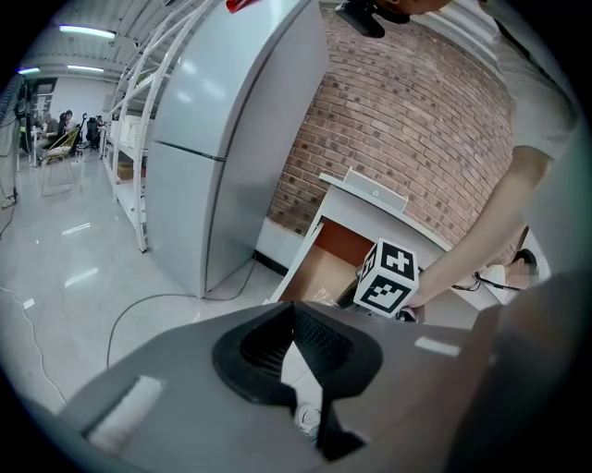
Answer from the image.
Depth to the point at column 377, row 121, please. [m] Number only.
0.615
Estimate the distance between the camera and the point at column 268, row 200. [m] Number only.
0.870
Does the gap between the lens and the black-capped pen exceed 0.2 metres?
Not in frame
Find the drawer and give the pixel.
column 318, row 269
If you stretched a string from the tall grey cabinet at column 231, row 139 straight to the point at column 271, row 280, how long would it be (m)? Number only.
0.899
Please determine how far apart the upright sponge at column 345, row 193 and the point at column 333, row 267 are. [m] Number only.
Not in the image
